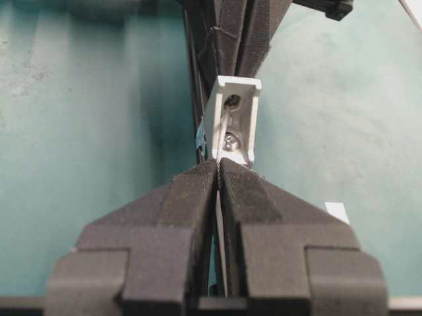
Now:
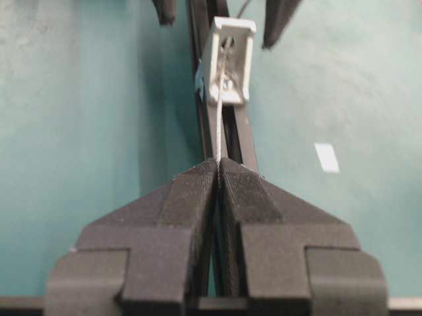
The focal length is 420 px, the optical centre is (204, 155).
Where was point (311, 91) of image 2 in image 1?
[319, 141]
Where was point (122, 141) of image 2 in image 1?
[118, 201]
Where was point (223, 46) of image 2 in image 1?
[226, 103]
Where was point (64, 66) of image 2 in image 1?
[59, 117]
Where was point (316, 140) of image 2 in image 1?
[326, 199]
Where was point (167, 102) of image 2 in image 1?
[167, 155]
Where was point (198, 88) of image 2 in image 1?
[200, 146]
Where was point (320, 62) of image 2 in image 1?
[329, 109]
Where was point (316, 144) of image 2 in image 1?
[325, 201]
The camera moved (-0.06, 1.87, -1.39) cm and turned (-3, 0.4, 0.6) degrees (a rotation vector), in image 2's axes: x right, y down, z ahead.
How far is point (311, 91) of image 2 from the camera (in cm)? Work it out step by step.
Same point in image 1: (319, 141)
Lens distortion: small
With the camera's turn undone = (319, 141) rotated by (3, -0.4, -0.6) degrees = (316, 118)
Parallax in y = 118 - 91 = 27 px
Pixels from centre = 118 - 155 = -37 px
Depth = (focal length × move down - pixels from centre × move ahead) / parallax = (420 × 1.87 - (-37) × (-1.39)) / 27 = (785.4 - 51.43) / 27 = 733.97 / 27 = 27.2 cm
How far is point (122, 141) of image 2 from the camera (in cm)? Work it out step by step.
Same point in image 1: (118, 201)
Lens distortion: small
With the camera's turn undone = (118, 201) rotated by (3, -0.4, -0.6) degrees = (116, 180)
Parallax in y = 180 - 141 = 39 px
Pixels from centre = 180 - 155 = 25 px
Depth = (focal length × move down - pixels from centre × move ahead) / parallax = (420 × 1.87 - 25 × (-1.39)) / 39 = (785.4 - (-34.75)) / 39 = 820.15 / 39 = 21.0 cm
